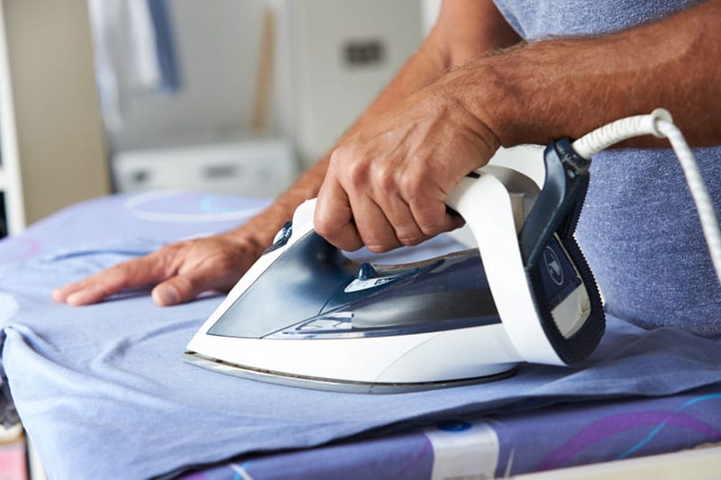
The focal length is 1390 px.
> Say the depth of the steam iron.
I'd say 961mm.
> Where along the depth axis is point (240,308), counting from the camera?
1018mm, roughly.
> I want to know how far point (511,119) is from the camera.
That's 932mm.
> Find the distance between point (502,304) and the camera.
912mm or so.
